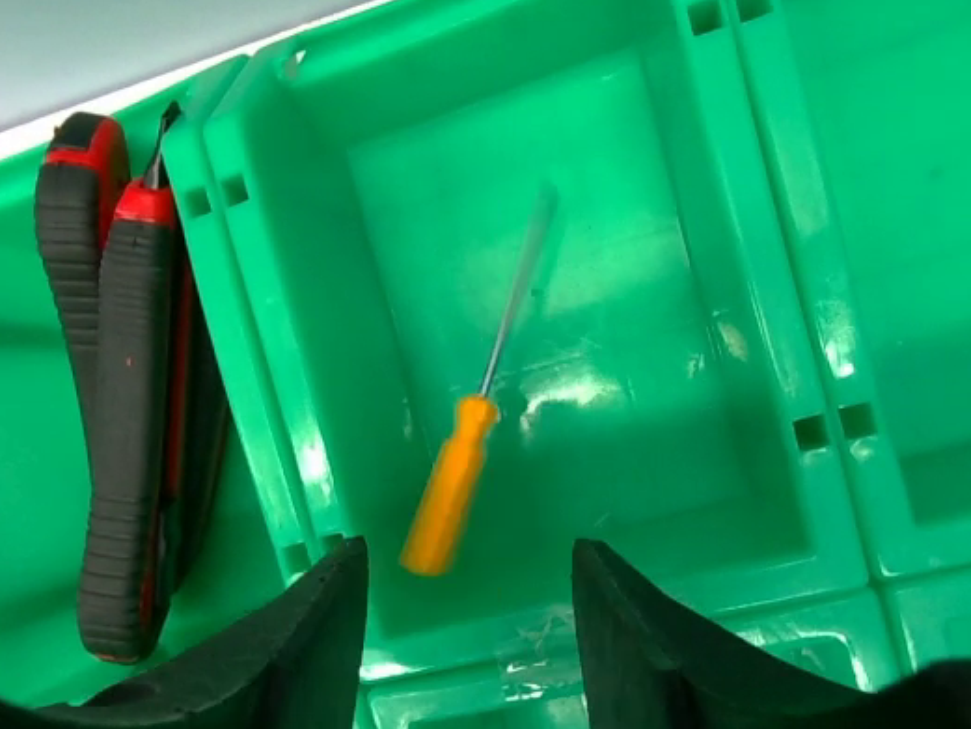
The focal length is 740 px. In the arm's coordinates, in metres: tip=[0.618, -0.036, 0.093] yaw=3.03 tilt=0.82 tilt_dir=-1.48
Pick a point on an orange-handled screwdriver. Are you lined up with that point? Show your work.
Orange-handled screwdriver: at (448, 487)
Where the gripper would land, going straight down: (529, 500)
Gap right in the image ~ -0.020 m
Gap up in the image ~ 0.007 m
Image right, in the arm's axes = (cos(yaw), sin(yaw)) = (cos(3.03), sin(3.03)) = (-0.994, 0.111)
Image up, in the arm's axes = (-sin(yaw), cos(yaw)) = (-0.111, -0.994)
Move = gap right * image right + gap up * image up = -0.020 * (-0.994, 0.111) + 0.007 * (-0.111, -0.994) = (0.019, -0.009) m
New position = tip + move = (0.618, -0.036) + (0.019, -0.009) = (0.637, -0.045) m
Distance to move = sqrt(0.019**2 + (-0.009)**2) = 0.021 m
Lined up (within 0.02 m)? 0.021 >= 0.02, so no
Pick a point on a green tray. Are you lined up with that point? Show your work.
Green tray: at (273, 364)
Where the gripper would land, going straight down: (529, 500)
Gap right in the image ~ -0.051 m
Gap up in the image ~ 0.041 m
Image right, in the arm's axes = (cos(yaw), sin(yaw)) = (cos(3.03), sin(3.03)) = (-0.994, 0.111)
Image up, in the arm's axes = (-sin(yaw), cos(yaw)) = (-0.111, -0.994)
Move = gap right * image right + gap up * image up = -0.051 * (-0.994, 0.111) + 0.041 * (-0.111, -0.994) = (0.046, -0.046) m
New position = tip + move = (0.618, -0.036) + (0.046, -0.046) = (0.664, -0.082) m
Distance to move = sqrt(0.046**2 + (-0.046)**2) = 0.065 m
Lined up (within 0.02 m)? 0.065 >= 0.02, so no
